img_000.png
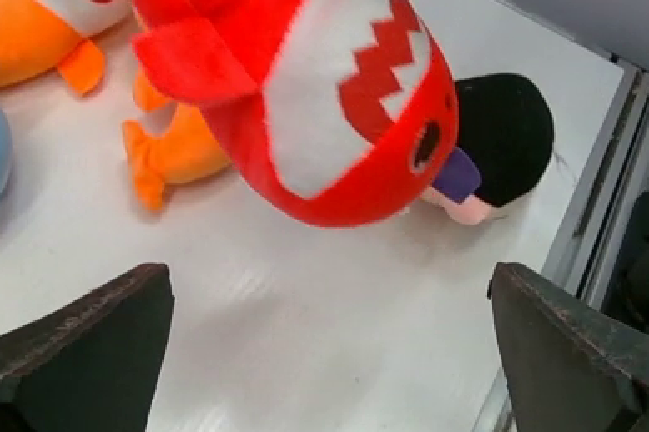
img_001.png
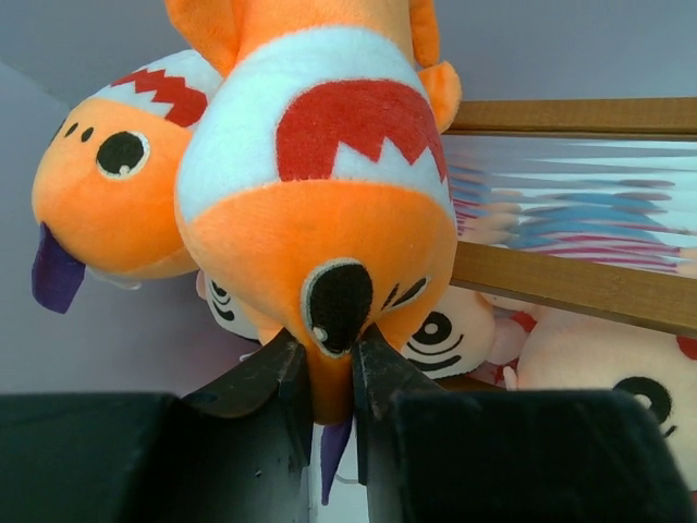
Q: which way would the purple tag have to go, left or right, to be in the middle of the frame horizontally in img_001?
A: Right.
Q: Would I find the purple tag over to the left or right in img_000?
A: Right.
